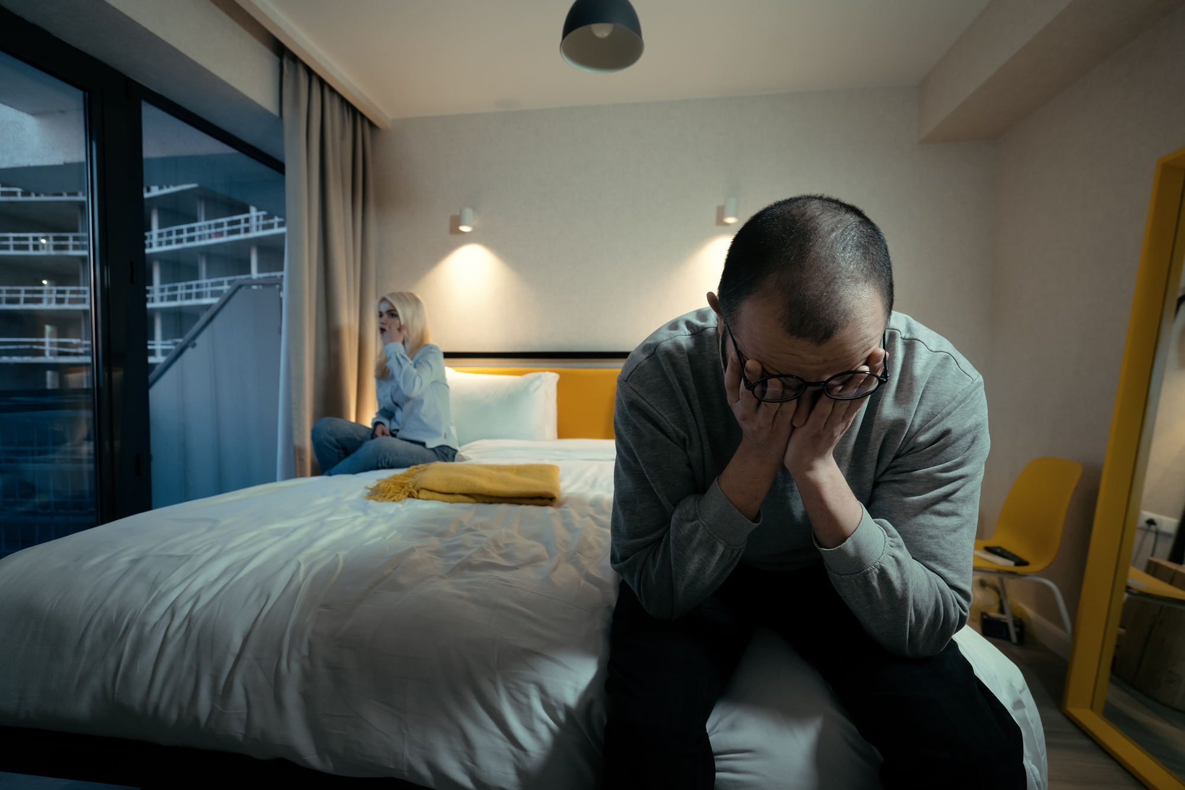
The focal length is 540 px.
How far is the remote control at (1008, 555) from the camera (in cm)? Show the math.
Edges: (984, 546), (1029, 564)
True size parallel to the image plane ≈ 18.0 cm
Apparent size = sqrt((1029 - 984)^2 + (564 - 546)^2) = 48 px
Distance = focal length * true size / apparent size = 540 * 18.0 / 48 = 202.5 cm
